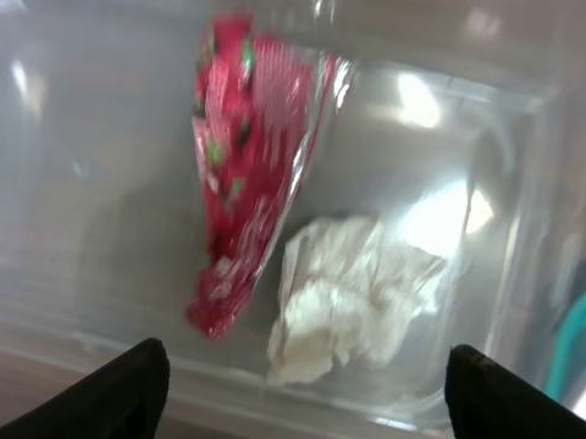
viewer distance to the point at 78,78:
7.7 inches
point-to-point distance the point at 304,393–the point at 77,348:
4.4 inches
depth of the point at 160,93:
7.6 inches
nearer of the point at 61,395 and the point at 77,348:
The point at 61,395
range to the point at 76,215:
7.6 inches
